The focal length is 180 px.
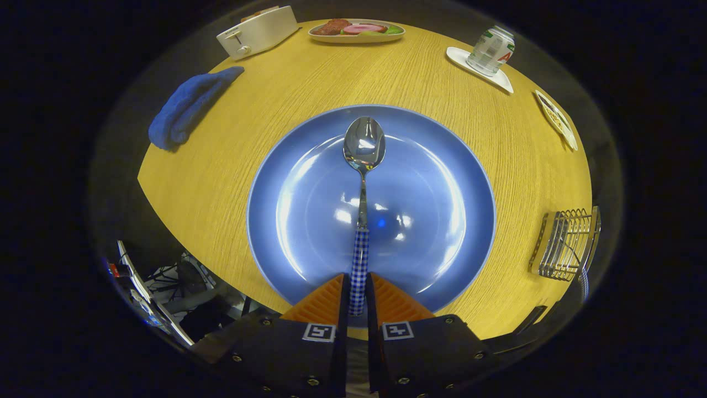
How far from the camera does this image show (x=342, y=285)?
0.120m

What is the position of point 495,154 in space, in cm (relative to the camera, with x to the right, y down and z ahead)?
(16.0, -6.9, 15.7)

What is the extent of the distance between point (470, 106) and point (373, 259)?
240 mm

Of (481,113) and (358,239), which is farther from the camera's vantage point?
(481,113)

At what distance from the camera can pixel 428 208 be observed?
149mm

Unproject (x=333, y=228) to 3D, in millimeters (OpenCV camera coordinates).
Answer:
(-20, 21, 148)

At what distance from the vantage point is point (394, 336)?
0.055 meters

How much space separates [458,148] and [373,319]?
0.523ft

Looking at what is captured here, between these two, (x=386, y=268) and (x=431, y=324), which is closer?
(x=431, y=324)

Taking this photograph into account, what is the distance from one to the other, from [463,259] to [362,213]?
10.2 centimetres

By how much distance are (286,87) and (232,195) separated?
0.177m

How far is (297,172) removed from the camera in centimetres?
14.8

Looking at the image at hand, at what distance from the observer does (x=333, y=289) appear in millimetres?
114

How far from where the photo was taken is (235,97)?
0.604 ft

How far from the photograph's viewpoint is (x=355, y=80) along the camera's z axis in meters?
0.176

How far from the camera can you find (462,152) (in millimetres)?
132

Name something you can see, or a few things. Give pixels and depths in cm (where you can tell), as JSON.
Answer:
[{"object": "large blue plate", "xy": [442, 166], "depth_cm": 14.8}, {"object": "small patterned dish", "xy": [557, 119]}, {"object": "white toaster", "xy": [257, 30]}, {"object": "blue cloth", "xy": [187, 108]}, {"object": "spoon", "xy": [362, 166], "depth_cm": 14.7}, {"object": "can", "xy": [491, 50]}]
